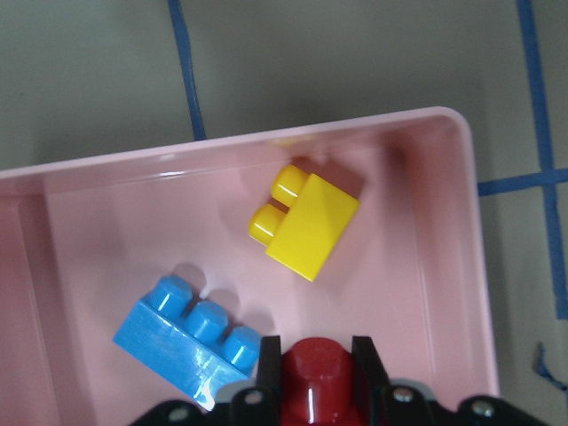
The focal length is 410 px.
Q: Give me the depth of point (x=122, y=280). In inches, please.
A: 12.7 in
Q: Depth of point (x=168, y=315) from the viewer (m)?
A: 0.288 m
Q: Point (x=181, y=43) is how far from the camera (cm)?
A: 30.3 cm
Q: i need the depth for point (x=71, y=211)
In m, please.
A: 0.320 m
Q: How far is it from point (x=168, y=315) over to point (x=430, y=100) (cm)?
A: 23.9 cm
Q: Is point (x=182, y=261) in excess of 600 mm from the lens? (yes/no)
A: no
